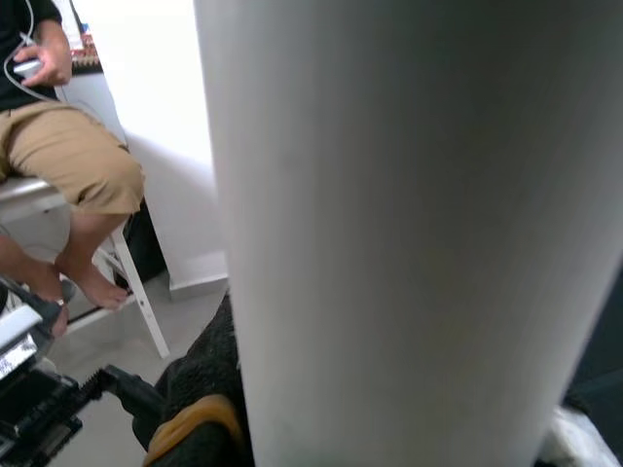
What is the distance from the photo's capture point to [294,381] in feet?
0.213

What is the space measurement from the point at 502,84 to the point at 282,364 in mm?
51

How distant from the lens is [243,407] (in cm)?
7.1

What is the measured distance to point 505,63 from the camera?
43 mm

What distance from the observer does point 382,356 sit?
0.058 meters

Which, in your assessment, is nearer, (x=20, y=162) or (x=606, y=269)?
(x=606, y=269)

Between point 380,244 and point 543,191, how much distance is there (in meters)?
0.021

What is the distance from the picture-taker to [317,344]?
0.060 meters

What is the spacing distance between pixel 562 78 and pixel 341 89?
2.5 centimetres

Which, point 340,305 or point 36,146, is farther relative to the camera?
point 36,146

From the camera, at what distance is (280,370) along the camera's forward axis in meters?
0.065

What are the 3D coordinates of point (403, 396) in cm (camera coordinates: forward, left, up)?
(6.1, -1.4, -2.6)

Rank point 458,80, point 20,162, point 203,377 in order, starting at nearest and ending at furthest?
point 458,80 → point 203,377 → point 20,162

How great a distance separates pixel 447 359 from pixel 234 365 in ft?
0.125

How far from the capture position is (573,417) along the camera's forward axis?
67mm

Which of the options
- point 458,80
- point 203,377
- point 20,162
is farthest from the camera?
point 20,162

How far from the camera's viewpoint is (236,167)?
0.191 ft

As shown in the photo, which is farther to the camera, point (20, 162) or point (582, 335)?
point (20, 162)

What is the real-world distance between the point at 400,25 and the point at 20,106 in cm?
112.5

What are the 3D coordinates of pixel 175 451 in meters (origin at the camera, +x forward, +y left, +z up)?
(0.061, 0.022, -0.035)

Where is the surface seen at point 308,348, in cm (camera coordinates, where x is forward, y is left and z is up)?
(6.1, 0.1, -1.9)

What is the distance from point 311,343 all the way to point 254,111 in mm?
35

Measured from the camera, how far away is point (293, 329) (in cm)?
6.1
